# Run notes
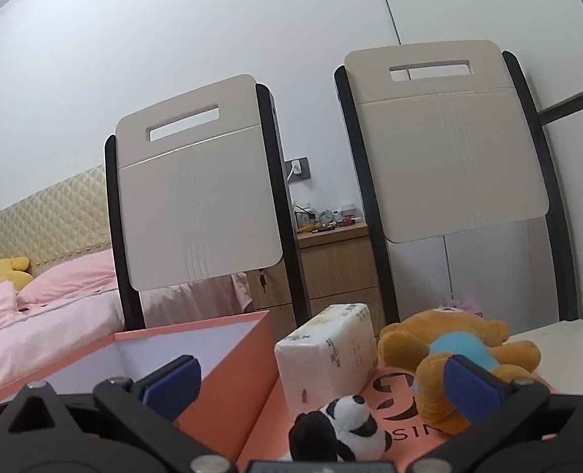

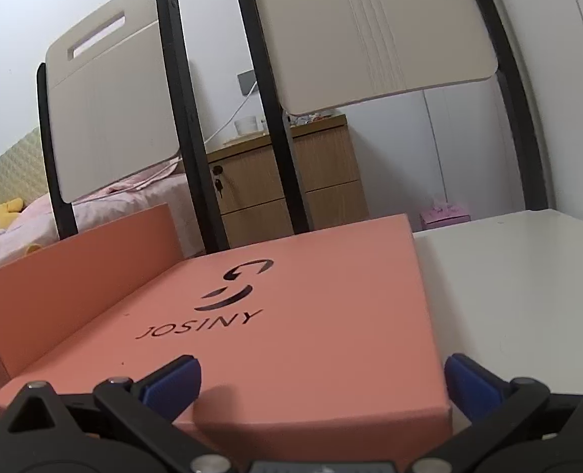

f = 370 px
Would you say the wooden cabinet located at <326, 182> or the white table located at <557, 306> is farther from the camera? the wooden cabinet
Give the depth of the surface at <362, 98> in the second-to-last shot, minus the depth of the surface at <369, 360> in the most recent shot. 44.5 cm
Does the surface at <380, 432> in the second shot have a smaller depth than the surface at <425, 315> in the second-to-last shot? yes
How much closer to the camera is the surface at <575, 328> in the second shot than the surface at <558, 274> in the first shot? 35.8 cm
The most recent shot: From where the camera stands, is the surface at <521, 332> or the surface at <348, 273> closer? the surface at <521, 332>
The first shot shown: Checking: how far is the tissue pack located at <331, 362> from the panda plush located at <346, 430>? ~9.7 cm
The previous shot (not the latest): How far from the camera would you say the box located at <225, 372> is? ~33.9 cm
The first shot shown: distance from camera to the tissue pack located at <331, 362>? ~33.2 cm
